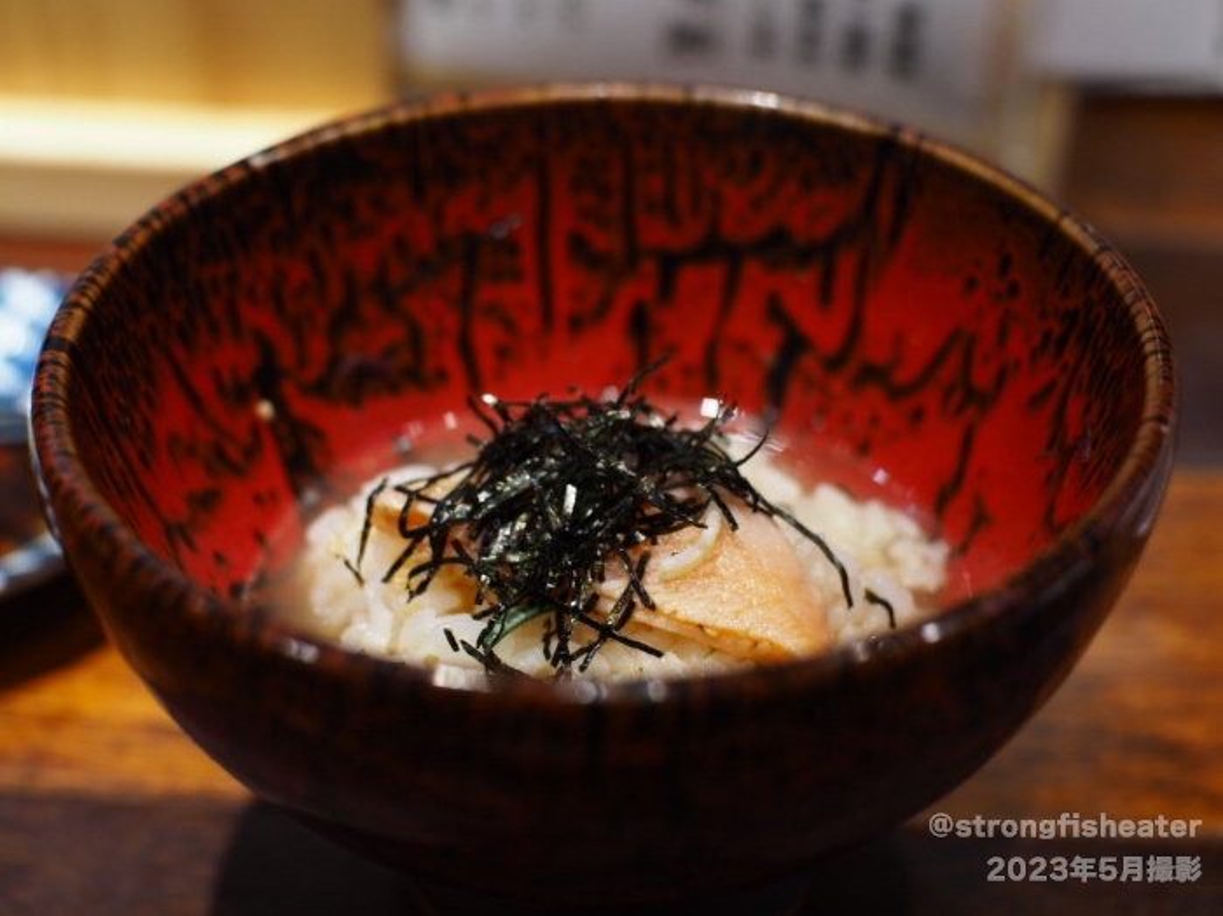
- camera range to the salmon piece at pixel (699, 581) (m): 0.218
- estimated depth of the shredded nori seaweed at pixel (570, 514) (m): 0.228
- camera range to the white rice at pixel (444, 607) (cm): 22.6
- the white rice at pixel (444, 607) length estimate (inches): 3.0
